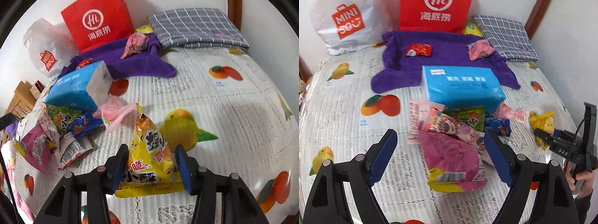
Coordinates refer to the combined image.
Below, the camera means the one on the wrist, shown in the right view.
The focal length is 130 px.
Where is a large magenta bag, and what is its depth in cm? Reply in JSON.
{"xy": [451, 158], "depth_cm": 13.9}
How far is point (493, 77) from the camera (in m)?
0.254
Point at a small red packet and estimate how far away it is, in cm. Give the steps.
Position in the image: (420, 49)
Edges: (407, 49), (432, 50)
Apparent size = sqrt((432 - 407)^2 + (50 - 49)^2) = 25 px
Physical size ≈ 6.7 cm
Distance = focal length * physical size / apparent size = 130 * 6.7 / 25 = 34.8 cm
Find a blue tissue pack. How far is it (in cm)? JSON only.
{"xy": [461, 83], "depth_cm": 22.5}
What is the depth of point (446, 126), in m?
0.182
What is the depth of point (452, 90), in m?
0.212
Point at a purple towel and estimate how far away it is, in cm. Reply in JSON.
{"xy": [443, 51], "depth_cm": 37.8}
